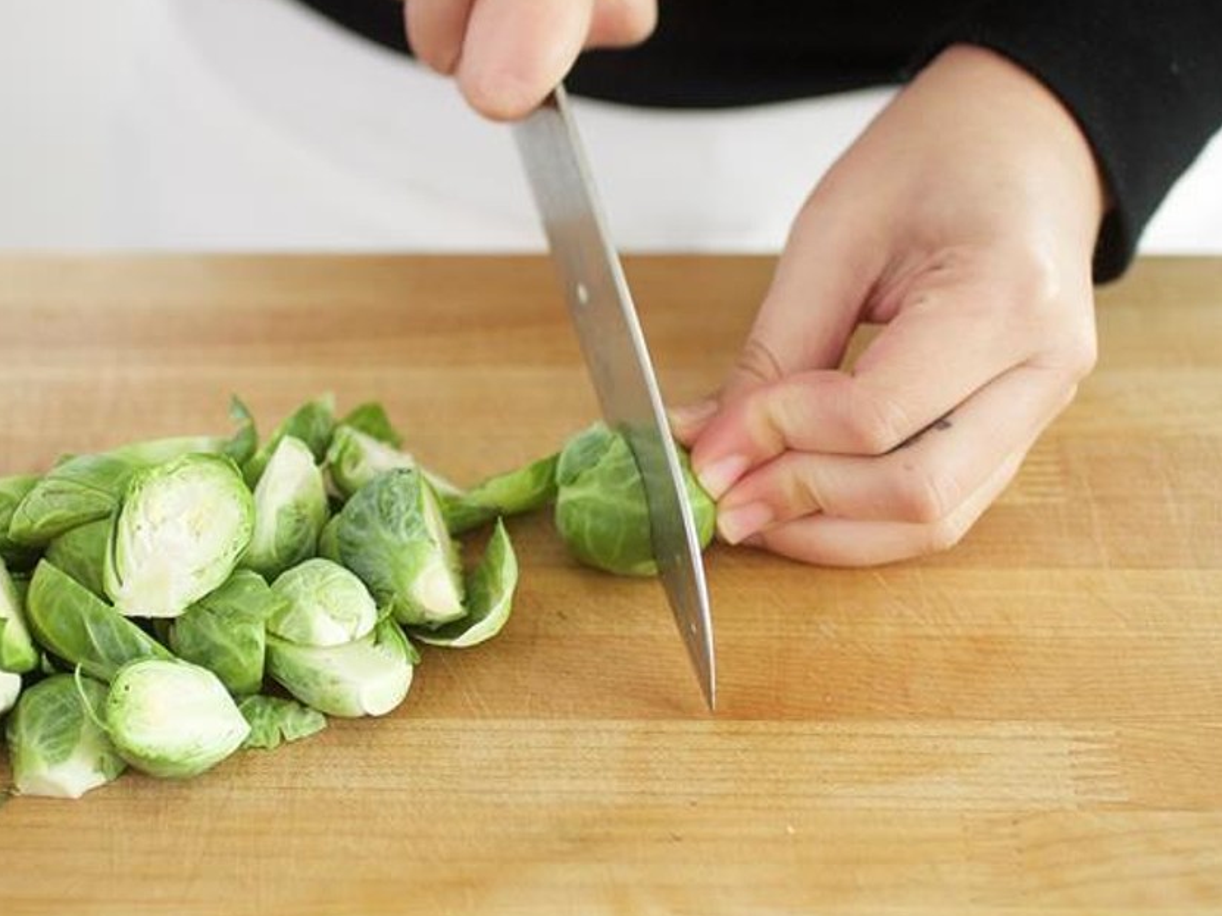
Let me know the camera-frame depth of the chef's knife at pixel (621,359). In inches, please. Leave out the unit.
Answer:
32.3
